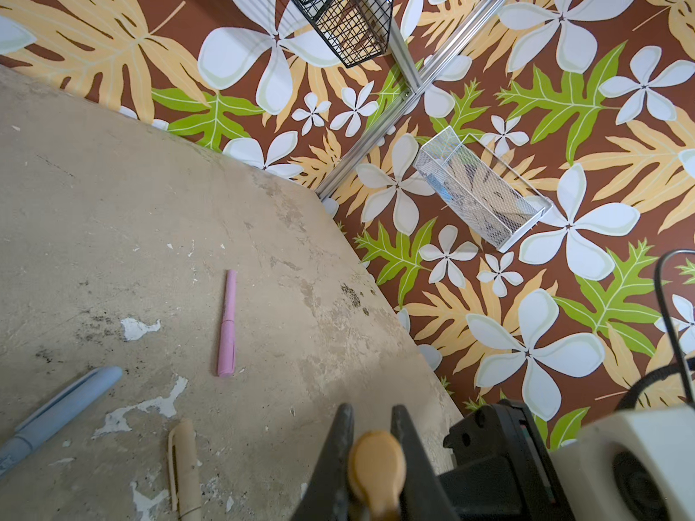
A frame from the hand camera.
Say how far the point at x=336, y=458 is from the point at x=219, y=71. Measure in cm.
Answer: 58.8 cm
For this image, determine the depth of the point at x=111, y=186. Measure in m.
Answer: 0.349 m
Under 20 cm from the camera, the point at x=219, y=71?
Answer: No
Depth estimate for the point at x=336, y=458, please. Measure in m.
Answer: 0.071 m
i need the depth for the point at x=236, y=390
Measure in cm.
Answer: 29.9 cm
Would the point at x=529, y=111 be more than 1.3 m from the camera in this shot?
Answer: No
